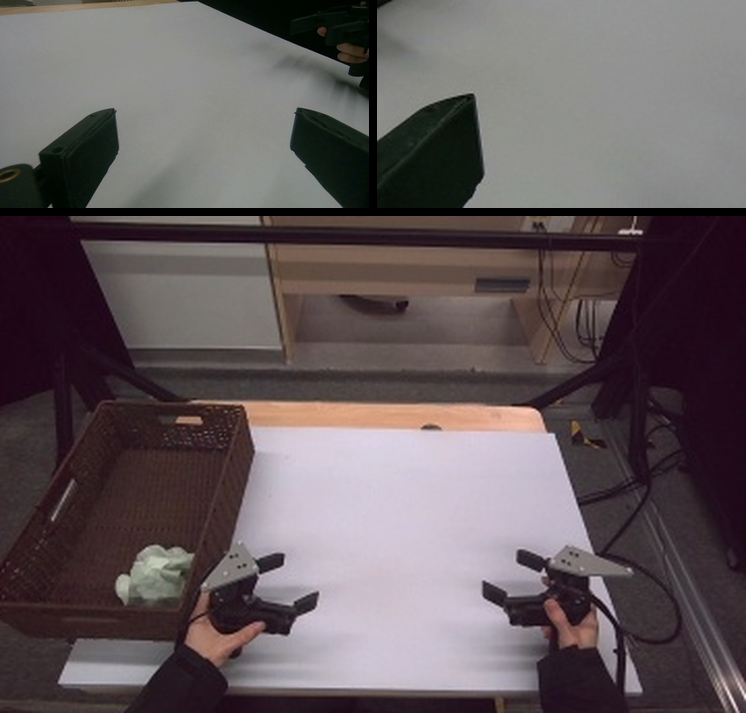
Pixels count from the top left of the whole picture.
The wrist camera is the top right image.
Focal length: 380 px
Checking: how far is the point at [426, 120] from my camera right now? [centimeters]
Somewhere near 7.7 centimeters.

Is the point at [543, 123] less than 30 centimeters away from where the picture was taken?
yes

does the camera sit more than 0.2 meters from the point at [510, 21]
yes

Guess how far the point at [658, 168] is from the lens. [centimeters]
Approximately 17.0 centimeters.

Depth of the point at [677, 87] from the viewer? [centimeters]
20.2 centimeters, roughly.

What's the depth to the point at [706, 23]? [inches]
About 9.2 inches from the camera.

